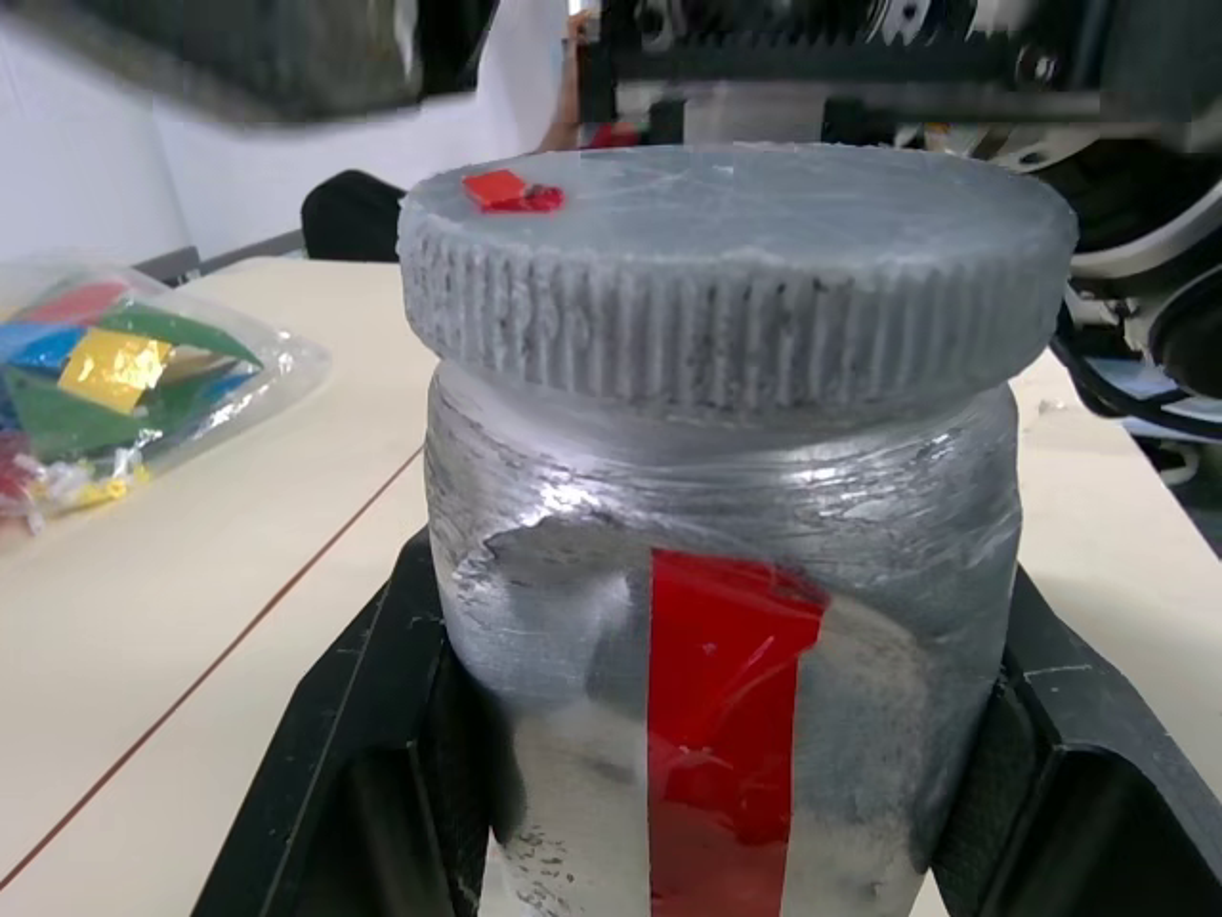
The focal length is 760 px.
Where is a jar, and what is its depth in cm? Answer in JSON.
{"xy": [716, 631], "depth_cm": 5.5}
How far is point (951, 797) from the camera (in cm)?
6.5
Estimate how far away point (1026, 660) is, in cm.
6.3
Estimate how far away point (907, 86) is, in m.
0.088
